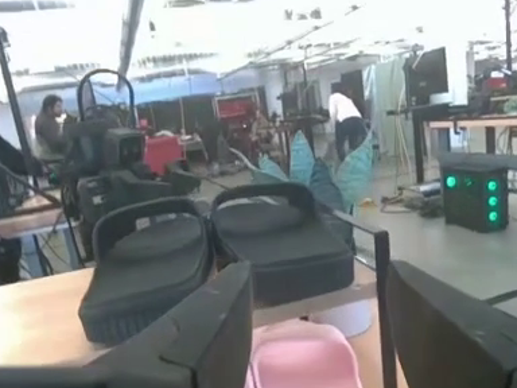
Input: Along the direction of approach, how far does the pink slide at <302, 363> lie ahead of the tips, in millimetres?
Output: 240mm
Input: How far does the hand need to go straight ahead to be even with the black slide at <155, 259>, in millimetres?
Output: 189mm
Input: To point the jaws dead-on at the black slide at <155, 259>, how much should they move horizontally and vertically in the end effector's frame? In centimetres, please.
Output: 10.1cm to the left and 8.3cm down
